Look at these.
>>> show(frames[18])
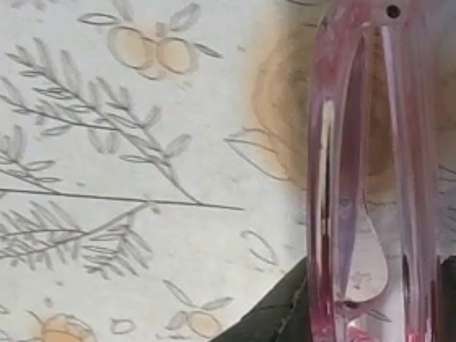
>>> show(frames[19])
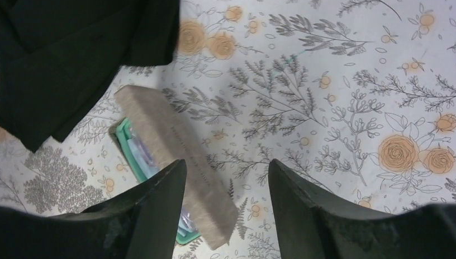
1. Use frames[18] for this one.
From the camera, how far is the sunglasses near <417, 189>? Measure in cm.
Roughly 14.6 cm
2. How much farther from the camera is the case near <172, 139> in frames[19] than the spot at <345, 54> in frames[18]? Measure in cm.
8.0 cm
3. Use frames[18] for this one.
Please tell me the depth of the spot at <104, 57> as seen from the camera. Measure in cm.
Roughly 16.2 cm
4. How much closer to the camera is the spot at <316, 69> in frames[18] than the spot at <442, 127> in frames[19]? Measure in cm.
10.5 cm
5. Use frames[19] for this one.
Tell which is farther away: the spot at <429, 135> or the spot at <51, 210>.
The spot at <51, 210>
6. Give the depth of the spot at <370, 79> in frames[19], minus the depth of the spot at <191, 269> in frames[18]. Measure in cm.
7.1 cm
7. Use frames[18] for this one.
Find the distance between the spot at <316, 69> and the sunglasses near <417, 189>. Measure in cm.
Roughly 3.3 cm
